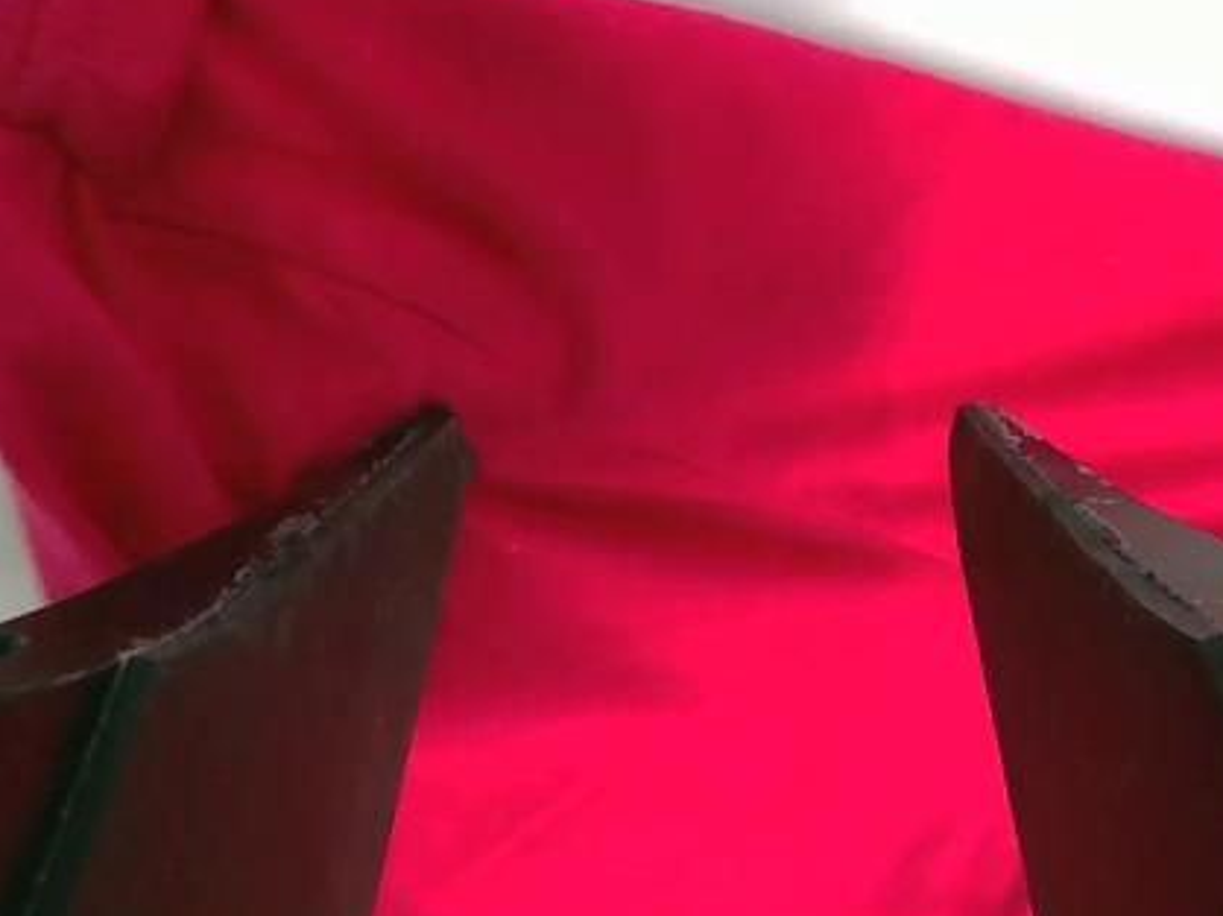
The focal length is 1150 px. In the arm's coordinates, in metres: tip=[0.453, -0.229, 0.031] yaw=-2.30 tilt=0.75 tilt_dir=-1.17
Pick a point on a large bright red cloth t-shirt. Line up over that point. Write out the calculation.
Large bright red cloth t-shirt: pixel (729, 267)
Where the gripper would land: (662, 412)
Offset right in the picture ≈ 0.009 m
Offset up in the picture ≈ 0.020 m
Picture right, in the arm's axes = (cos(yaw), sin(yaw)) = (cos(-2.30), sin(-2.30)) = (-0.666, -0.746)
Picture up, in the arm's axes = (-sin(yaw), cos(yaw)) = (0.746, -0.666)
Move = offset right · picture right + offset up · picture up = 0.009 · (-0.666, -0.746) + 0.020 · (0.746, -0.666) = (0.009, -0.020) m
Target = tip + move = (0.453, -0.229) + (0.009, -0.020) = (0.462, -0.249) m
Length of the move = √(0.009² + (-0.020)²) = 0.022 m
Lined up already (within 0.02 m)? 0.022 ≥ 0.02, so no
